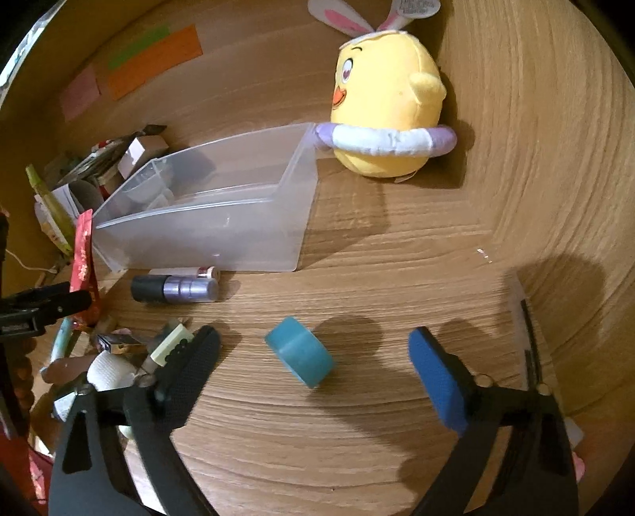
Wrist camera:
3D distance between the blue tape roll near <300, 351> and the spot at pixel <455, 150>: 27.2 cm.
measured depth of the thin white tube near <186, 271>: 19.6 cm.
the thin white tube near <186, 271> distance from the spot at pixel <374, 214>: 18.4 cm.
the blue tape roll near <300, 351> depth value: 11.2 cm.
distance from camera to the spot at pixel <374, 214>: 23.0 cm.
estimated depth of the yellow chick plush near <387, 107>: 18.0 cm.
